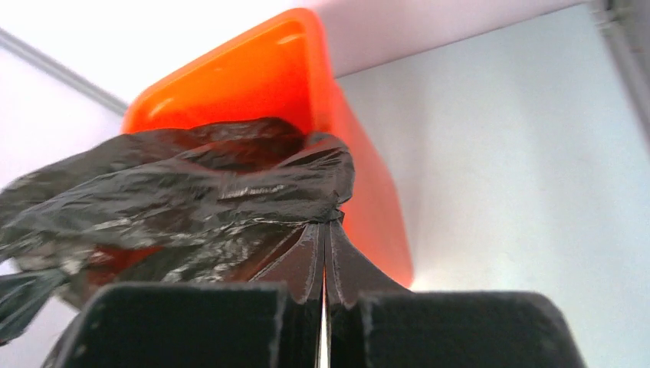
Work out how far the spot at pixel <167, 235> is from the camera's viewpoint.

24.6 centimetres

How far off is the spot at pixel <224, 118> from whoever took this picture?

48.2 centimetres

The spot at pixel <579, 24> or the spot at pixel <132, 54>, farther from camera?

the spot at pixel <132, 54>

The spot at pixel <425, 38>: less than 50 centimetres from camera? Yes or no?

no

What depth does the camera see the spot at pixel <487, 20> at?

67.0 centimetres

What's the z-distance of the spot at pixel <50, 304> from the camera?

75.7 centimetres

